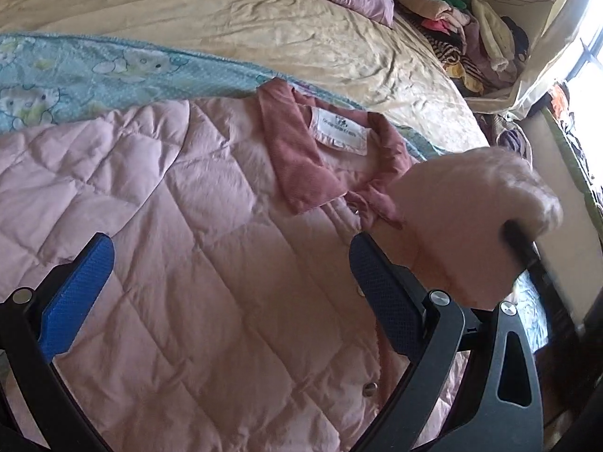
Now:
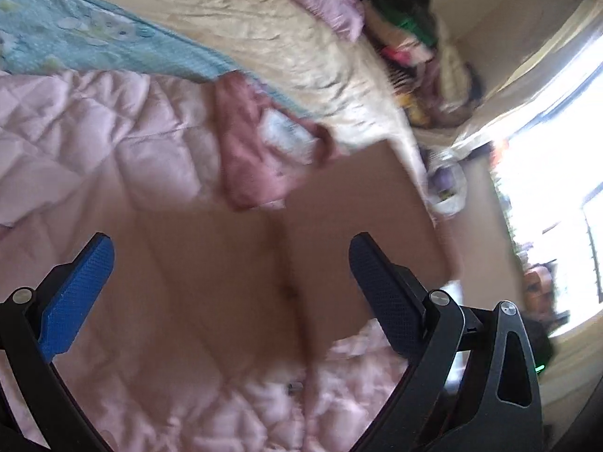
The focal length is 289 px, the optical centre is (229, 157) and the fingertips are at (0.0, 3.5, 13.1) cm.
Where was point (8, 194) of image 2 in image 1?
[67, 231]
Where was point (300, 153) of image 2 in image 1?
[355, 145]
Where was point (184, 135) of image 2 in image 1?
[232, 150]
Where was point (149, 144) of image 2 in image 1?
[199, 165]
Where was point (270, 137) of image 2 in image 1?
[321, 136]
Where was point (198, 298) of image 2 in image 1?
[265, 306]
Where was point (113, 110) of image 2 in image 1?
[158, 139]
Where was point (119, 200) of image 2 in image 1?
[175, 222]
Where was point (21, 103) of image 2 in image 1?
[70, 149]
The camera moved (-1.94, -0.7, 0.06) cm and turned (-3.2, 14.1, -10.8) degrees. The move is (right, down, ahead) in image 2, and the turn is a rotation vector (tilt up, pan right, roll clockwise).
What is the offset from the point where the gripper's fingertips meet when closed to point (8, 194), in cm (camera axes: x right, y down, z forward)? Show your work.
Match in image 1: (67, 231)
Lens distortion: too large to triangulate
Estimated depth ≈ 14.5 cm
Right of the camera ≈ -14.3 cm
Down from the camera ≈ 2.4 cm
From the fingertips = (right, down, depth) − fingertips = (-14.3, 2.4, 14.5) − (0.0, 3.5, 13.1) = (-14.3, -1.1, 1.4) cm
Between the fingers? no
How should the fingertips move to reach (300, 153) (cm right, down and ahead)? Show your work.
Match in image 1: (355, 145)
Lens distortion: too large to triangulate
Estimated depth ≈ 37.9 cm
Right of the camera ≈ 9.5 cm
Down from the camera ≈ -0.6 cm
From the fingertips = (right, down, depth) − fingertips = (9.5, -0.6, 37.9) − (0.0, 3.5, 13.1) = (9.5, -4.1, 24.8) cm
Between the fingers? no
